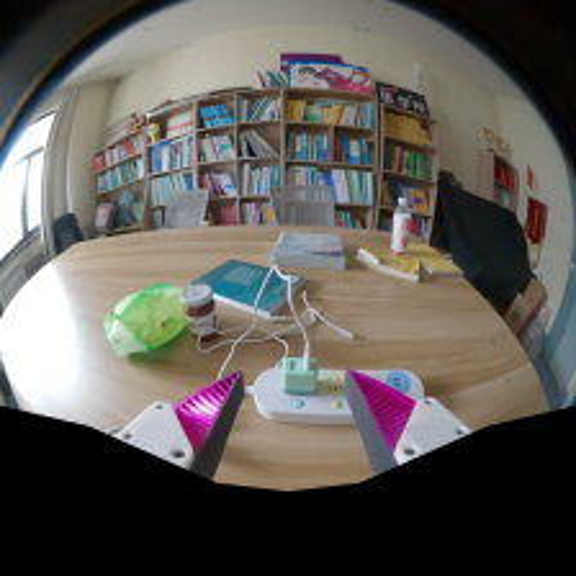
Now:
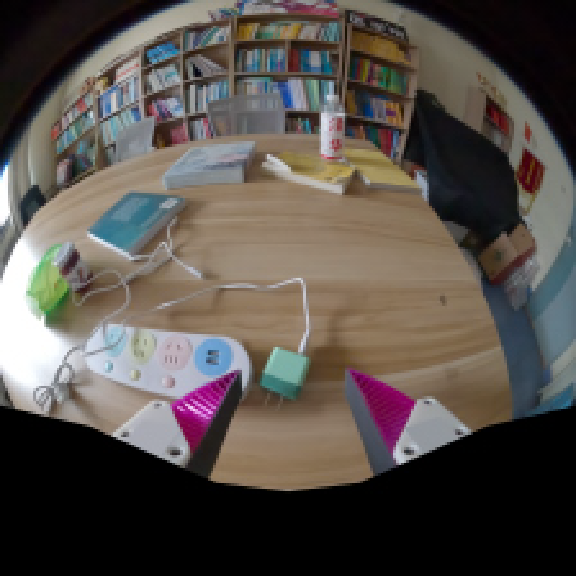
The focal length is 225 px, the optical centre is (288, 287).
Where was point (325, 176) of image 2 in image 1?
[403, 268]
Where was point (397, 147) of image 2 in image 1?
[424, 235]
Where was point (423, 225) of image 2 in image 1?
[470, 298]
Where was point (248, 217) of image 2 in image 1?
[363, 297]
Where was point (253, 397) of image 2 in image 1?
hidden
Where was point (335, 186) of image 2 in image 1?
[413, 276]
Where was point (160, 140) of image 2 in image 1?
[210, 216]
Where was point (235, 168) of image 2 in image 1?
[339, 257]
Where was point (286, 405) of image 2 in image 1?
hidden
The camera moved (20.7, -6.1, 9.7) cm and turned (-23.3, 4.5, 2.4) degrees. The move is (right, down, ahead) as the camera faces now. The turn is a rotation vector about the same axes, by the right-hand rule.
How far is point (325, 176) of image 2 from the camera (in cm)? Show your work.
In image 1: (403, 268)
Lens distortion: too large to triangulate
Depth ≈ 46.1 cm
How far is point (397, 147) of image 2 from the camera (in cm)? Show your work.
In image 1: (424, 235)
Lens distortion: too large to triangulate
Depth ≈ 153.1 cm
